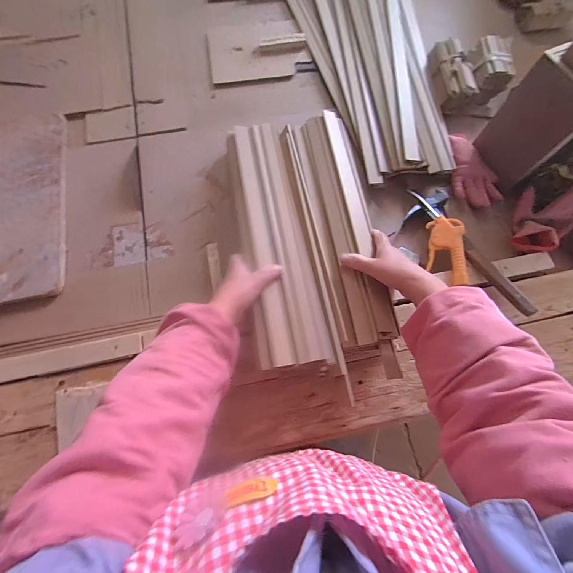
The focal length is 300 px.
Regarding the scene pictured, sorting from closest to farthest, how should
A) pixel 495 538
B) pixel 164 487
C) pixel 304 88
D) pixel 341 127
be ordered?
pixel 495 538, pixel 164 487, pixel 341 127, pixel 304 88

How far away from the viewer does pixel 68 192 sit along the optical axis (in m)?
0.589

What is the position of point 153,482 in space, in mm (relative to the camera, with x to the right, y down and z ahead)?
(-106, 156, 239)

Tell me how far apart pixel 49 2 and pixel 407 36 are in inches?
34.53

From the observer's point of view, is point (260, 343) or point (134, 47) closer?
point (260, 343)

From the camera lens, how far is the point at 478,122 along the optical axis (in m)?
0.677

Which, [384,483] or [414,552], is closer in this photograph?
[414,552]

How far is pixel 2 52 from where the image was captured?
0.684 meters

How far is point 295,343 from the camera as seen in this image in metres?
0.426

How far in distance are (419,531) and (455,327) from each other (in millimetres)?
196

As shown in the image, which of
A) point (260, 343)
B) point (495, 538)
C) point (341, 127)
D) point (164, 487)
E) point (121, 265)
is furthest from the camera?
point (341, 127)

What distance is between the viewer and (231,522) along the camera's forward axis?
0.651 ft

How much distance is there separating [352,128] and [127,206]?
0.487m

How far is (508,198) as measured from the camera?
586 millimetres

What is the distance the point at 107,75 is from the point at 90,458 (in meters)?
0.801

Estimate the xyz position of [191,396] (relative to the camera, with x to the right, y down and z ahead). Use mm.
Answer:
(-100, 115, 314)

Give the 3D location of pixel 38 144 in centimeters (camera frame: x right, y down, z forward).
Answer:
(-50.6, -28.9, 61.1)

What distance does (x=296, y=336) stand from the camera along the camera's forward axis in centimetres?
43.0

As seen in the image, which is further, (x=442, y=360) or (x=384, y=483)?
(x=442, y=360)

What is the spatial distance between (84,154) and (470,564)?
822mm

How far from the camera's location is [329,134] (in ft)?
1.919

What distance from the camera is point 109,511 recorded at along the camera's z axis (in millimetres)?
211

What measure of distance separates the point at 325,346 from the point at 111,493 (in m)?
0.288
